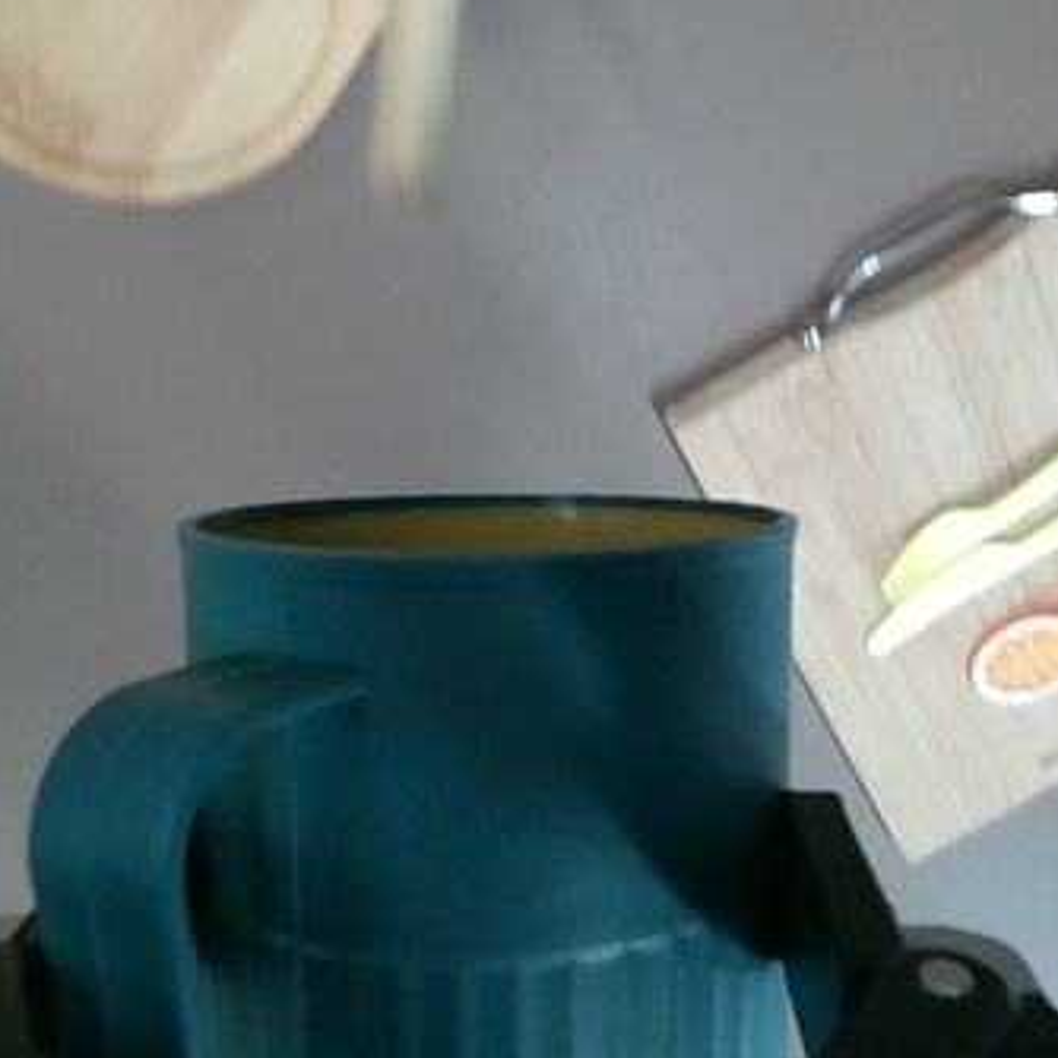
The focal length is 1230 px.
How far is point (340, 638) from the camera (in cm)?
12.0
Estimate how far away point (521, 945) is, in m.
0.121
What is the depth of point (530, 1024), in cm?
12.2
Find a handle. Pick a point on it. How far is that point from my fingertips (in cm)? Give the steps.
Where the fingertips would meet: at (484, 880), depth ≈ 16.4 cm
Handle: at (983, 210), depth ≈ 47.9 cm
Ahead = object depth − fingertip depth = 47.9 − 16.4 = 31.5 cm
Right of the fingertips ≈ 17.6 cm
Down from the fingertips ≈ -14.3 cm
Straight-line distance = √(ahead² + right² + down²) = √(31.5² + 17.6² + (-14.3)²) = 38.8 cm
